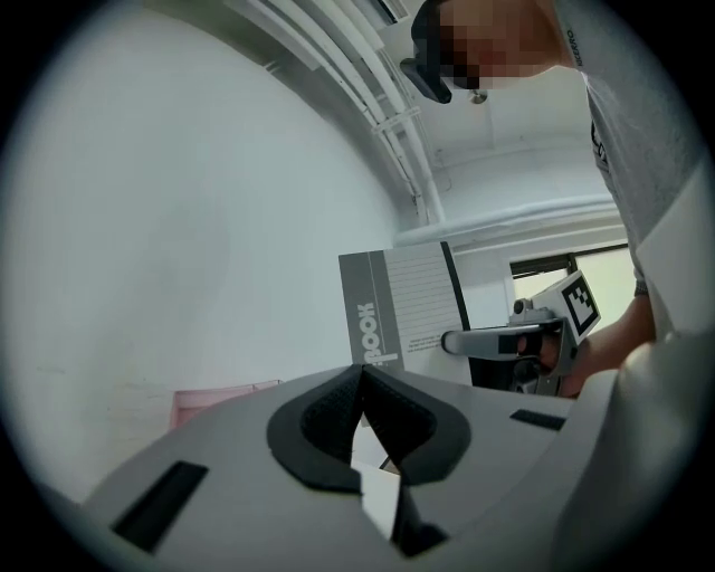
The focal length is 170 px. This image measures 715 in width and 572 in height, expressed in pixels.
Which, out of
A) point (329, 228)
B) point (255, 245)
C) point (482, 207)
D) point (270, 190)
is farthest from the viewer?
point (482, 207)

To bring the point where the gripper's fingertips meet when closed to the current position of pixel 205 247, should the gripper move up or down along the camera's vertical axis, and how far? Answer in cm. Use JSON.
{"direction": "up", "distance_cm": 14.8}

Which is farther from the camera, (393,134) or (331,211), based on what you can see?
(393,134)

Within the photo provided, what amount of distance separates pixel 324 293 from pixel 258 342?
1.149 feet

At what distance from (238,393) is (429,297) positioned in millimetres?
547

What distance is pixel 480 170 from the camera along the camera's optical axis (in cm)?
144.4

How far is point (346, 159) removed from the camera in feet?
3.441

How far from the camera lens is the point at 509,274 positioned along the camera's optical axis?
1443 mm

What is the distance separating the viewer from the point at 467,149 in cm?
153.8

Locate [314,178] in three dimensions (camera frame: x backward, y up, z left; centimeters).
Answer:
(-76.7, 53.4, 22.5)

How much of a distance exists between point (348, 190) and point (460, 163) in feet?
5.275

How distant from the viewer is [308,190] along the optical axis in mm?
726

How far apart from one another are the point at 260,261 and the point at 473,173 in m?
2.213

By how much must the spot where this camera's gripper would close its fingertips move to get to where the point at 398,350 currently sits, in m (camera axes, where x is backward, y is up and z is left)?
(-0.082, -0.029, -0.040)

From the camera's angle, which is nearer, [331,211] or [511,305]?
[331,211]

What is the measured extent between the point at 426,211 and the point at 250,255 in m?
1.739

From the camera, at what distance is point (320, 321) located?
0.698 meters

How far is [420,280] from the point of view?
0.215 metres

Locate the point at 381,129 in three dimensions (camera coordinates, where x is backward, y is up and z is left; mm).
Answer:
(-1004, 1157, -173)

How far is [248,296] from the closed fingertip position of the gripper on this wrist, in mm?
487

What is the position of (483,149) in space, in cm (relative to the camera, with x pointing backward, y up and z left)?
(-144.8, 162.8, -151.8)

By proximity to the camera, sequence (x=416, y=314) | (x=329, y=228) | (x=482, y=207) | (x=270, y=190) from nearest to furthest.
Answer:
(x=416, y=314) < (x=270, y=190) < (x=329, y=228) < (x=482, y=207)

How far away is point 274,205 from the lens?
564mm

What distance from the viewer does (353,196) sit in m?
1.065

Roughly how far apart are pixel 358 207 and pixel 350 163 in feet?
1.156

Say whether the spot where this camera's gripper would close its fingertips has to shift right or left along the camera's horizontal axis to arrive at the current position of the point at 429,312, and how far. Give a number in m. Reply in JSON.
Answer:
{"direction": "right", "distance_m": 0.081}

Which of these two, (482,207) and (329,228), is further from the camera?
(482,207)
